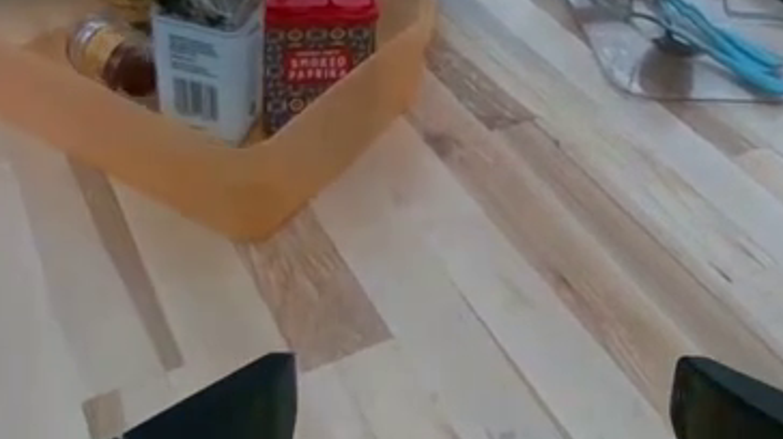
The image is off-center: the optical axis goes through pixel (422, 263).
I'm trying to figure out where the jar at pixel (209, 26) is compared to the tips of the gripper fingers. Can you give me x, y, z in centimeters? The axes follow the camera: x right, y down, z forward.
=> (-10.8, -12.8, 21.0)
